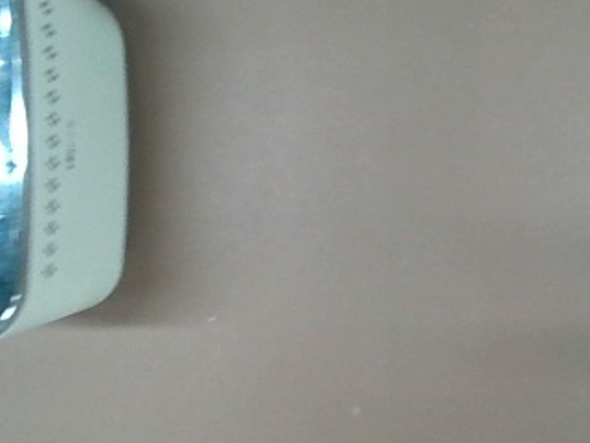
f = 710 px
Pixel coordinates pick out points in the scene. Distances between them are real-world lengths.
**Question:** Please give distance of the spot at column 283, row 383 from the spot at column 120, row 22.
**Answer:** about 31.7 centimetres

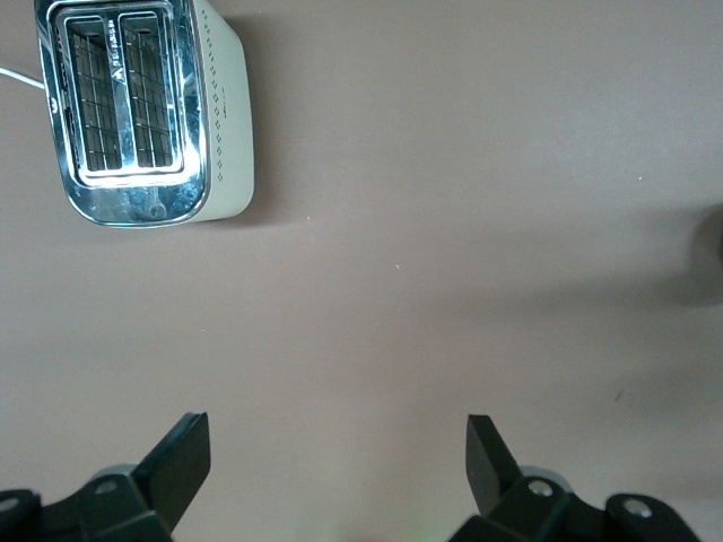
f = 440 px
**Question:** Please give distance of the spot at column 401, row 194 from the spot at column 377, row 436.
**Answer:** about 35.6 centimetres

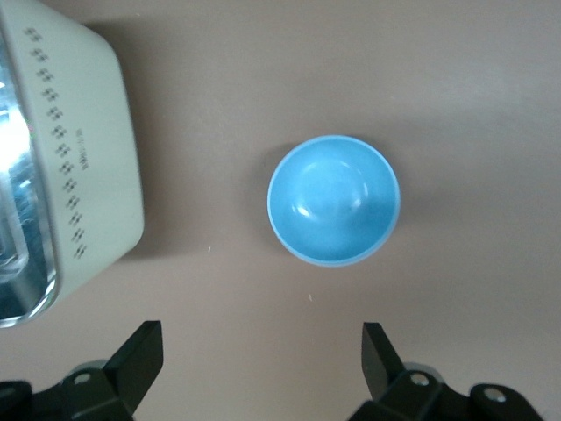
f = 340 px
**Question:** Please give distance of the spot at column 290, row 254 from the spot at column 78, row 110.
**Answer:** about 26.3 centimetres

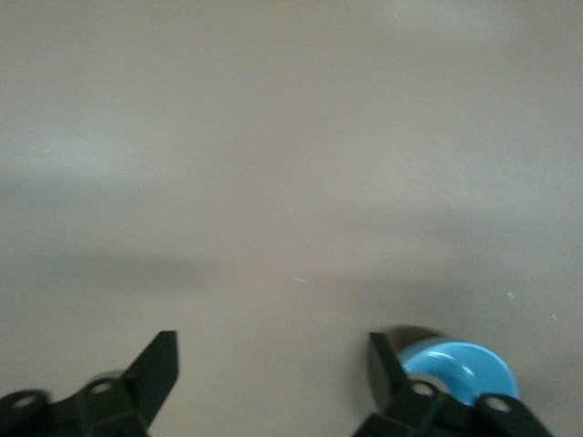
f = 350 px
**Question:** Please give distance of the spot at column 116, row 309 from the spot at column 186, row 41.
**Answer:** about 26.7 centimetres

